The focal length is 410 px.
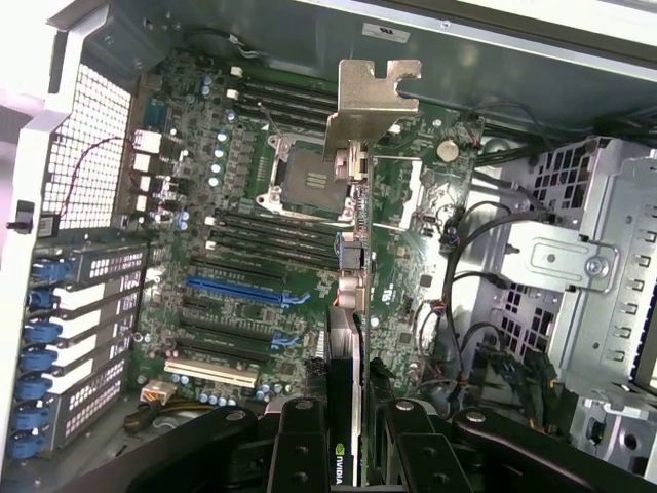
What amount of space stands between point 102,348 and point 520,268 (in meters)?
0.339

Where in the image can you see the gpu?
[348,340]

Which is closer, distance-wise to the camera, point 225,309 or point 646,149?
point 646,149

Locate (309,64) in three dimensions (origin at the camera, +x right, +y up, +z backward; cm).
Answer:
(-1.6, 16.2, -34.8)

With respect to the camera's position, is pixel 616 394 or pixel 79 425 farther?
pixel 79 425

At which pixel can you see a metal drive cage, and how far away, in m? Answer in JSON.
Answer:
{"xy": [586, 276], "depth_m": 0.305}

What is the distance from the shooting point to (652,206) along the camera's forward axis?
30.2 centimetres

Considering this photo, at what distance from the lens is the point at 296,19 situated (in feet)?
0.844

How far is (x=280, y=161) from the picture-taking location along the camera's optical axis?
14.67 inches

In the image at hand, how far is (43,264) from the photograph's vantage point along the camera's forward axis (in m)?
0.258

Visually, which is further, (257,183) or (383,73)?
(257,183)

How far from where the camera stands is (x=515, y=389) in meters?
0.317

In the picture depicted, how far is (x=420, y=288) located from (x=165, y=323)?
246 millimetres

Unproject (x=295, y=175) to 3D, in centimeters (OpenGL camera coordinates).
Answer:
(-3.0, 7.0, -37.4)

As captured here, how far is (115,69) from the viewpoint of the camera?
295 millimetres

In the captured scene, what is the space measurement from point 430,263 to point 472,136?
12.3 cm

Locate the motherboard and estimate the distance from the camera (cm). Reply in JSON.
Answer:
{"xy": [236, 184], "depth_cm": 37.5}

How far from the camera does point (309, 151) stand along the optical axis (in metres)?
0.372

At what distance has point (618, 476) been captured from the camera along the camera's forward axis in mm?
78
